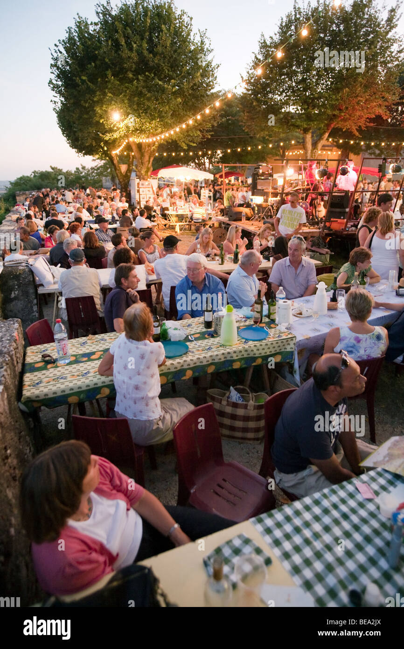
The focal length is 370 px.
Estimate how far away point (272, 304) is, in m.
4.336
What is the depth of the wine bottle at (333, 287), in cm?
483.6
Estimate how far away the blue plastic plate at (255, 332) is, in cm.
391.4
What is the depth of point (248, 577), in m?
1.454
